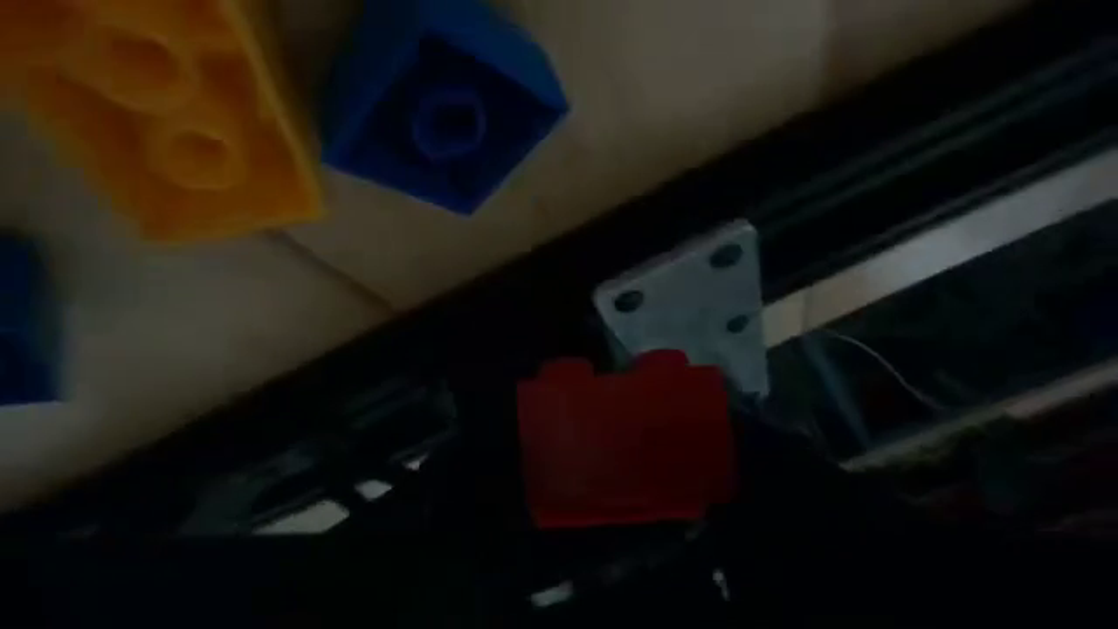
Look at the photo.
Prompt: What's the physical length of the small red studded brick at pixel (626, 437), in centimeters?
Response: 3.2 cm.

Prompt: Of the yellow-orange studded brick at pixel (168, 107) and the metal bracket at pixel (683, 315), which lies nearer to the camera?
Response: The yellow-orange studded brick.

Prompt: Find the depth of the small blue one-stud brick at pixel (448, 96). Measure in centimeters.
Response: 9.5 cm.

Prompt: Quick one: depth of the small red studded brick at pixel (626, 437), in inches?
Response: 3.3 in.

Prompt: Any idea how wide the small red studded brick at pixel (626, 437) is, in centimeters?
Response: 2.2 cm.

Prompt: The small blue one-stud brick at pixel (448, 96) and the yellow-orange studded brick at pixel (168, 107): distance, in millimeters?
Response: 40 mm.

